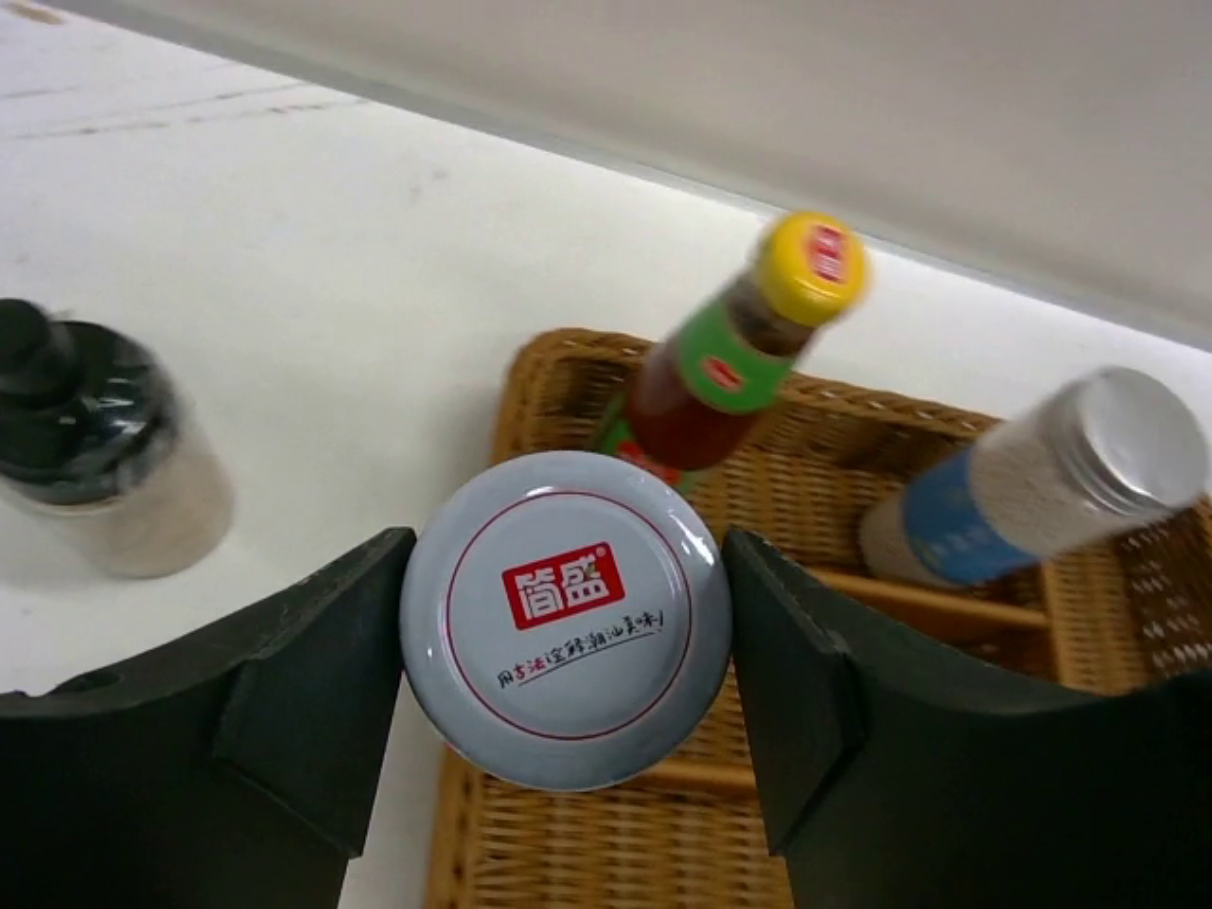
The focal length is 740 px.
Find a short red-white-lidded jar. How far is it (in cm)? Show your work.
Location: (565, 610)
Edges: (566, 451), (566, 788)
Span in pixels = 788 - 451 = 337 px
Physical span: about 6.1 cm
Depth = focal length * physical span / span in pixels = 740 * 6.1 / 337 = 13.4 cm
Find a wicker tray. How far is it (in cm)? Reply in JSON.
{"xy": [1105, 620], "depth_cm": 41.6}
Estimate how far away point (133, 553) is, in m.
0.287
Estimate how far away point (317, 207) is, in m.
0.414
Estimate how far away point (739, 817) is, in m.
0.322
